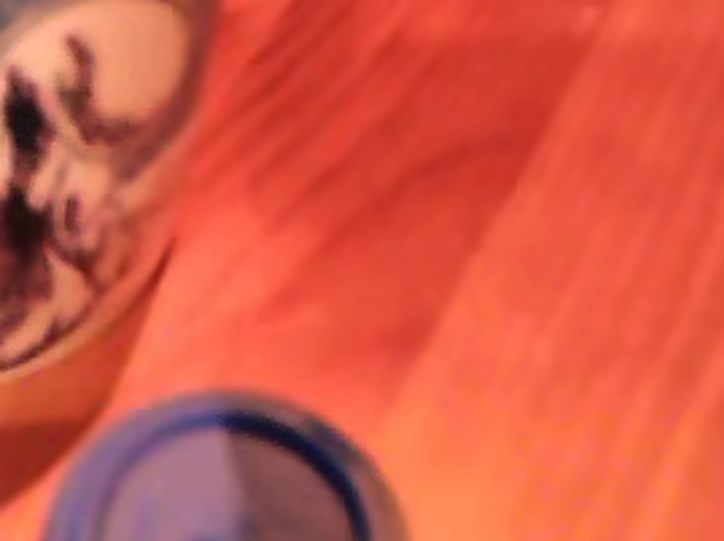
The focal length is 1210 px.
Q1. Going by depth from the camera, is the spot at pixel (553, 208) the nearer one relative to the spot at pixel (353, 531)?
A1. no

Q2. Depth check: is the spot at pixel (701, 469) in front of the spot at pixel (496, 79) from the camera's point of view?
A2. yes

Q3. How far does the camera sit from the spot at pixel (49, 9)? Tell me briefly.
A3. The spot at pixel (49, 9) sits 4.1 in from the camera.

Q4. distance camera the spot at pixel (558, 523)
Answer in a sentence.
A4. The range from the camera to the spot at pixel (558, 523) is 6.5 in.

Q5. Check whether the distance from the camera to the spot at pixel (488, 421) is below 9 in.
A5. yes

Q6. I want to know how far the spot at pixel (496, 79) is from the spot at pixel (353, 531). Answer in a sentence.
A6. The straight-line distance between the spot at pixel (496, 79) and the spot at pixel (353, 531) is 4.2 in.

